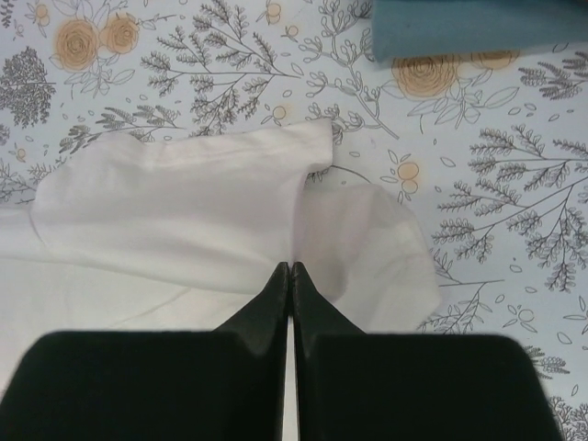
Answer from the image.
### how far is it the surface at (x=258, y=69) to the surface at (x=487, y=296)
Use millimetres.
210

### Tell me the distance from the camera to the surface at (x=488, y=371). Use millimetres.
32

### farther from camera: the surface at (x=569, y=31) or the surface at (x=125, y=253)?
surface at (x=125, y=253)

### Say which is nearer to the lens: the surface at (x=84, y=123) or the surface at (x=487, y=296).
surface at (x=487, y=296)

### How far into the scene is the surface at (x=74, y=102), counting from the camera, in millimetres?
282

